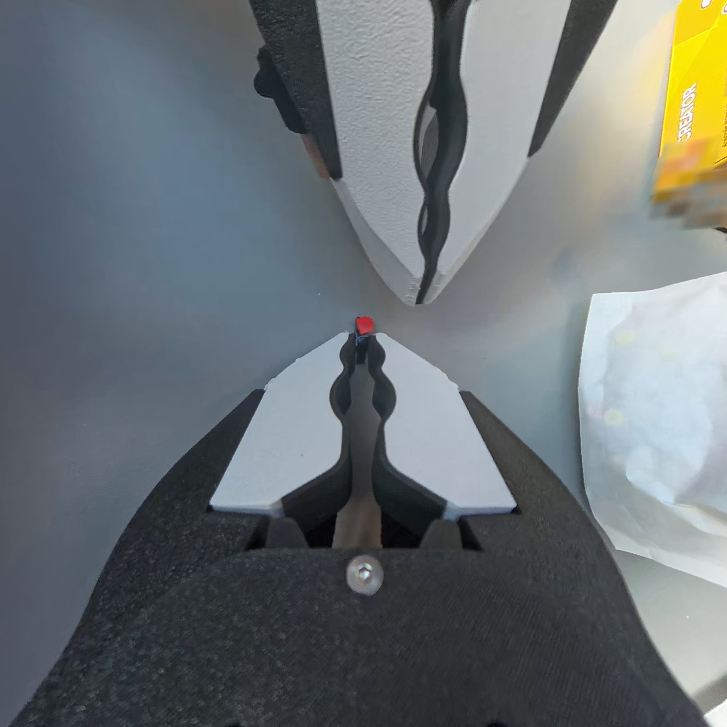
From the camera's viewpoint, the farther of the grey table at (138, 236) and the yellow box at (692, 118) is the yellow box.
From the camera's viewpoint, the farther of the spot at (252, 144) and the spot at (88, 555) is the spot at (252, 144).
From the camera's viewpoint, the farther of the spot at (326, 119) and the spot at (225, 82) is the spot at (225, 82).
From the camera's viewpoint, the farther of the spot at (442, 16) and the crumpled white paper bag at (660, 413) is the crumpled white paper bag at (660, 413).
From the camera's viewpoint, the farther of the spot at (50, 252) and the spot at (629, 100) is the spot at (629, 100).
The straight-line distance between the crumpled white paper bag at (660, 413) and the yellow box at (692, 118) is 172 mm.
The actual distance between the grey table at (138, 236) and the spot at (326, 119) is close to 105 mm.
